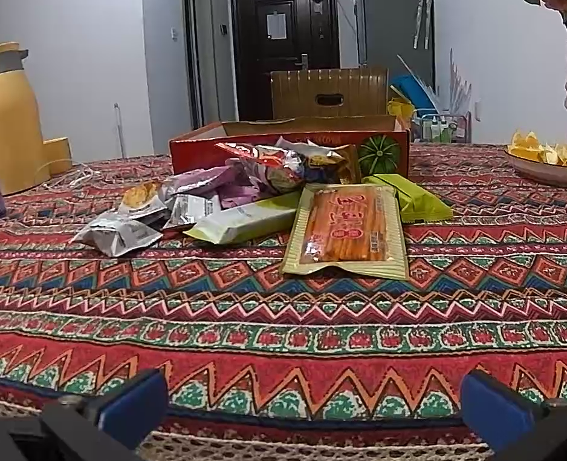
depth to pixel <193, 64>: 12.8 ft
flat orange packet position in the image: <348, 229>
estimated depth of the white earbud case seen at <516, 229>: no white earbud case visible
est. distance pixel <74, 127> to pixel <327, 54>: 9.6 ft
